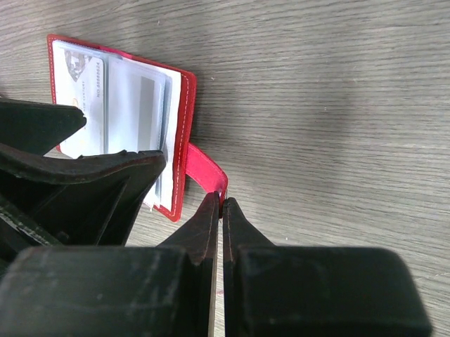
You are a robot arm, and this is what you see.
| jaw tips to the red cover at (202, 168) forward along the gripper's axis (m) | 0.02 |
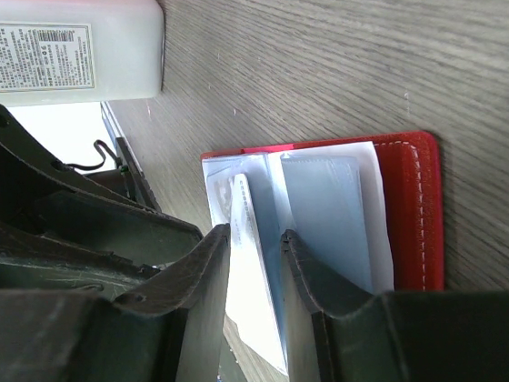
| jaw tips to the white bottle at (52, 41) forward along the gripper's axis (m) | 0.14 |
